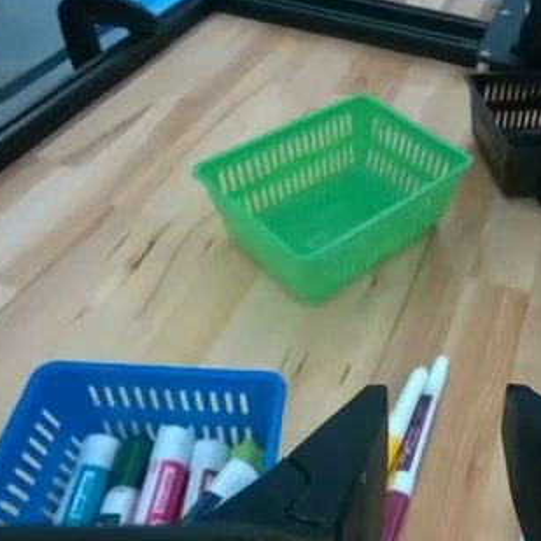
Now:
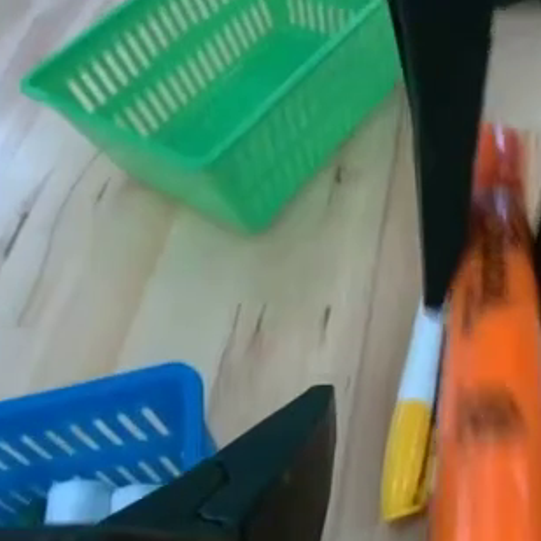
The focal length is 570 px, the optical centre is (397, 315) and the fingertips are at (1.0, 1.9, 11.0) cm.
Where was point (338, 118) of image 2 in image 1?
[386, 247]
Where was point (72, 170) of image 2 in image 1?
[192, 221]
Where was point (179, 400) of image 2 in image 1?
[271, 395]
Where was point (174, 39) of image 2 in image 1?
[290, 159]
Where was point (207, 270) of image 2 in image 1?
[273, 318]
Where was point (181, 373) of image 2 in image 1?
[276, 379]
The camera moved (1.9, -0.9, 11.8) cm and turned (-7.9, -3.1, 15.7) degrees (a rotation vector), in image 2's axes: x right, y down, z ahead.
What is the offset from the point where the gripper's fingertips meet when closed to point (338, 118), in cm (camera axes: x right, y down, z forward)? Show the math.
Same point in image 1: (386, 247)
Lens distortion: small
Without the rotation = (386, 247) rotated by (7.9, 3.1, -15.7) degrees = (387, 168)
Parallax in y = 168 - 118 = 50 px
Pixels from centre = 168 - 315 = -147 px
Depth = (focal length × move down - pixels from centre × move ahead) / parallax = (570 × (-0.9) - (-147) × 11.8) / 50 = (-513 - (-1734.6)) / 50 = 1221.6 / 50 = 24.4 cm
Right of the camera = (x - centre x) × depth / focal length = (338 - 397) × 24.4 / 570 = -2.5 cm
Down from the camera = (y - centre y) × depth / focal length = (118 - 315) × 24.4 / 570 = -8.4 cm
Offset = (right, down, depth) - fingertips = (-2.5, -8.4, 24.4) - (1.0, 1.9, 11.0) = (-3.5, -10.3, 13.4) cm
Would the fingertips close on that exact spot? no
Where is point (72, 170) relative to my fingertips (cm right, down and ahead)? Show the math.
Same point in image 1: (192, 221)
Lens distortion: small
Without the rotation = (192, 221) rotated by (7.9, 3.1, -15.7) degrees = (193, 198)
Parallax in x = 193 - 72 = 121 px
Pixels from centre = 193 - 397 = -204 px
Depth = (focal length × move right - pixels from centre × move ahead) / parallax = (570 × 1.9 - (-204) × 11.8) / 121 = (1083 - (-2407.2)) / 121 = 3490.2 / 121 = 28.8 cm
Right of the camera ≈ -16.6 cm
Down from the camera ≈ -7.4 cm
Offset = (right, down, depth) - fingertips = (-16.6, -7.4, 28.8) - (1.0, 1.9, 11.0) = (-17.6, -9.3, 17.8) cm
Would the fingertips close on that exact spot? no
